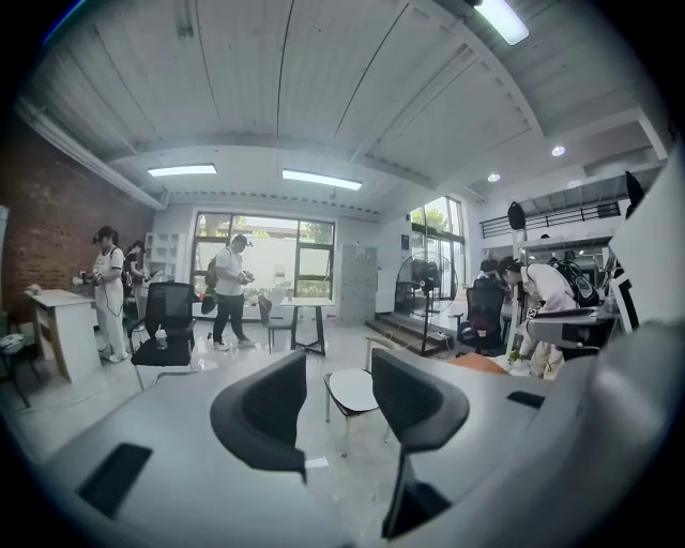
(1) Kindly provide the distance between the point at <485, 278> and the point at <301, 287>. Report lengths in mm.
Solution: 4446 millimetres
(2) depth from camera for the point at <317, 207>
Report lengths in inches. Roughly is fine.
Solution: 176 inches
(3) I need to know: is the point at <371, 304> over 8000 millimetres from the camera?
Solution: no
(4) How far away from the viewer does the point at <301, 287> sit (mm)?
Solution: 4787 millimetres
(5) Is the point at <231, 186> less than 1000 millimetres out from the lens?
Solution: no
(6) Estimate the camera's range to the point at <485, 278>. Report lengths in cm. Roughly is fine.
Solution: 213 centimetres
